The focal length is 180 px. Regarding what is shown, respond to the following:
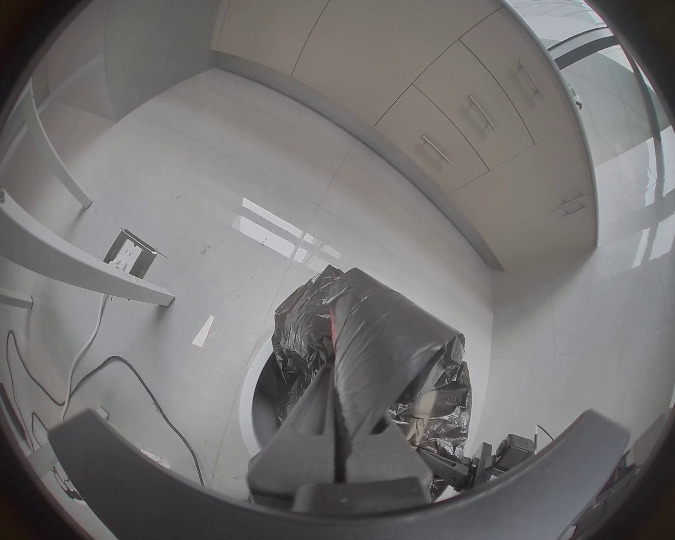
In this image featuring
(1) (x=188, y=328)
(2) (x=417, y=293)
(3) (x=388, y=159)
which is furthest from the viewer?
(3) (x=388, y=159)

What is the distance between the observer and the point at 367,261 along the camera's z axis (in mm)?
542

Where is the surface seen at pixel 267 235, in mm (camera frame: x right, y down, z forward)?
(-168, -83, 419)

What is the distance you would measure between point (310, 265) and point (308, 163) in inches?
13.53

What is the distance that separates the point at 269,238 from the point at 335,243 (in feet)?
0.59

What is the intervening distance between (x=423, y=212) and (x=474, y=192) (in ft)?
0.85

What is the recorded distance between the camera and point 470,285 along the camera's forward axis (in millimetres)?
855

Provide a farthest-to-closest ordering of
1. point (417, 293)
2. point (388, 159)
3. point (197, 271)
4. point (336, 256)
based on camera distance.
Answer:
point (388, 159) > point (417, 293) > point (336, 256) > point (197, 271)

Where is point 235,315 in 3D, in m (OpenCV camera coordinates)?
(-0.211, 0.094, 0.344)

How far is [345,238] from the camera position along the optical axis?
526 millimetres

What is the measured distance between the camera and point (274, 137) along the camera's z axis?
49.7 cm

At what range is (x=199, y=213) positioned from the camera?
0.35 m

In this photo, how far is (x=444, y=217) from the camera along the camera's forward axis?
887 mm

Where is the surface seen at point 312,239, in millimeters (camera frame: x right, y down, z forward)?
(-64, -81, 475)

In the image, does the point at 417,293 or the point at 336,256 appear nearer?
the point at 336,256

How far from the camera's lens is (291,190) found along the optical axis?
48.0 cm

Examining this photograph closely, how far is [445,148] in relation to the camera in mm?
552

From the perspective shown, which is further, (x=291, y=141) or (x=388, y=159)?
(x=388, y=159)

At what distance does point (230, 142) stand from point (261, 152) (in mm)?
100

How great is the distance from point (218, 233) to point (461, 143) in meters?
0.84

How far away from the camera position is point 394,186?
0.72 metres

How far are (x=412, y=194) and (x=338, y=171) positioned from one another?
1.305 feet

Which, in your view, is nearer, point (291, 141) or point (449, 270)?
point (291, 141)
